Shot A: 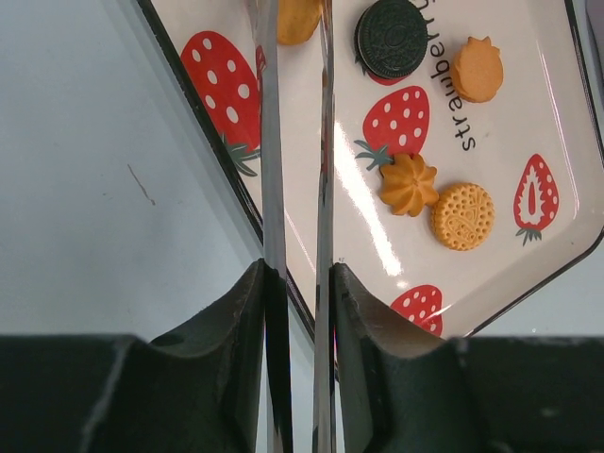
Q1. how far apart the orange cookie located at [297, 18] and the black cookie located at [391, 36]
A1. About 57 millimeters

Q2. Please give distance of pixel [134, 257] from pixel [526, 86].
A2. About 292 millimeters

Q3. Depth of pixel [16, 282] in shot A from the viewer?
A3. About 192 millimeters

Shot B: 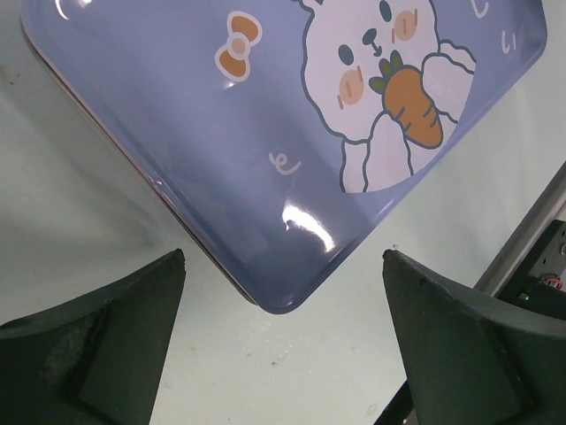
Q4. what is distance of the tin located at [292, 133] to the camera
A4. About 115 millimeters

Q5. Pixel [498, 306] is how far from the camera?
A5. About 84 millimeters

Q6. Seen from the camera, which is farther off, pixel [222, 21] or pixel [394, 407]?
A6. Pixel [394, 407]

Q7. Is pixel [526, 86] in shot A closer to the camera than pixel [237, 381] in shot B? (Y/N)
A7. N

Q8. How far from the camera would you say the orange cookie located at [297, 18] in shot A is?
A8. About 204 millimeters

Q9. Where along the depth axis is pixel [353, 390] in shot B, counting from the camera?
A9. About 254 millimeters

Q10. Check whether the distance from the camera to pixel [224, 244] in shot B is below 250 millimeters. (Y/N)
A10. Y

